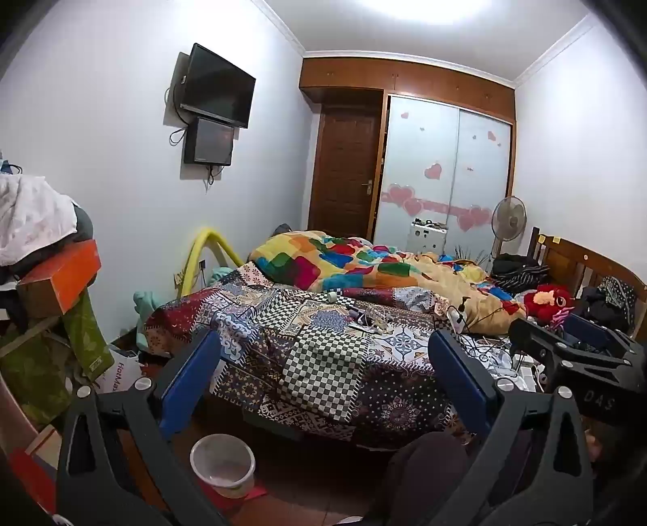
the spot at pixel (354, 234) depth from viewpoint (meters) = 3.3
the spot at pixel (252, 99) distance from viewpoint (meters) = 1.5
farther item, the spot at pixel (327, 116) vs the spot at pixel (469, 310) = spot at pixel (327, 116)
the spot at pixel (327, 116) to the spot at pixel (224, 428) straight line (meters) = 3.5
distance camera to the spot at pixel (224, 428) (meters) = 0.7
